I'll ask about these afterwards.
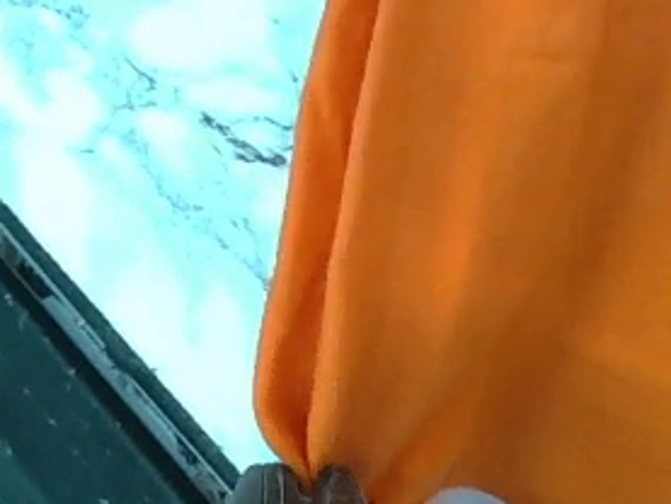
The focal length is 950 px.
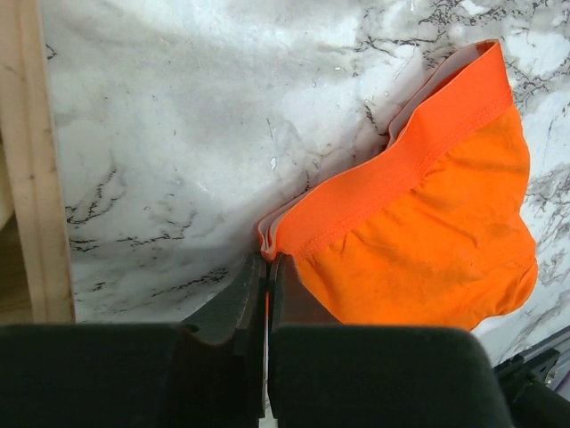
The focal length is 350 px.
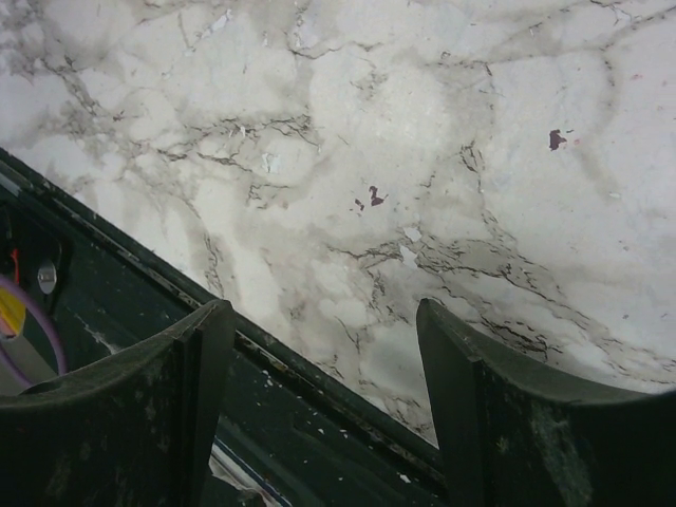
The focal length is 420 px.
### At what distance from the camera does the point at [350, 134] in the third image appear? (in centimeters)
20.3 cm

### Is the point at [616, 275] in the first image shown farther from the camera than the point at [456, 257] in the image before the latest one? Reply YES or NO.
NO

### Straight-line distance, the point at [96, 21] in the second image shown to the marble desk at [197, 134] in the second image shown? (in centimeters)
4.3 cm

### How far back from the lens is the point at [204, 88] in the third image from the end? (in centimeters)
24.2 cm

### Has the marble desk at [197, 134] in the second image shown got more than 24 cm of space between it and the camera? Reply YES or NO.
NO

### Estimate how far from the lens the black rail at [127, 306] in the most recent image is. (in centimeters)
30.3 cm

